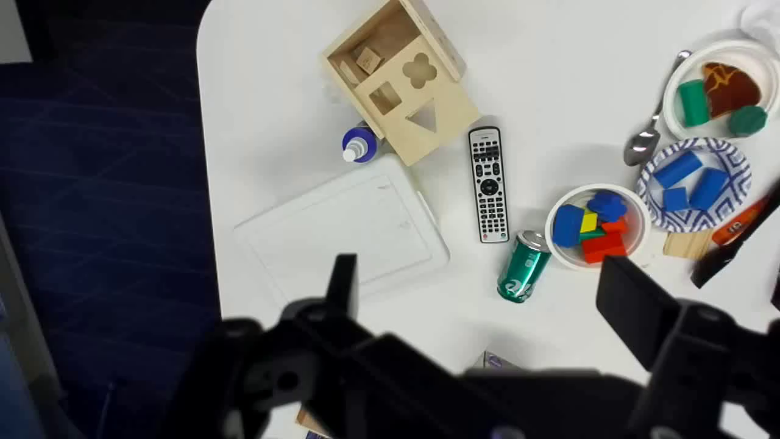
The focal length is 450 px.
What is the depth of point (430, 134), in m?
0.629
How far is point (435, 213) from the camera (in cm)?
81.8
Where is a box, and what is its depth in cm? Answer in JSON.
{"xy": [393, 63], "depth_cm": 59.9}
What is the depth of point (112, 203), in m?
1.813
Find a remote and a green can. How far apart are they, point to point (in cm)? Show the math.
Remote: at (485, 135), depth ~ 73.3 cm
Green can: at (529, 258), depth ~ 75.7 cm
Gap across the image ~ 21.8 cm
Depth gap = 75.7 - 73.3 = 2.4 cm
Distance = sqrt(gap across the image**2 + depth gap**2) = sqrt(21.8**2 + 2.4**2) = 21.9 cm
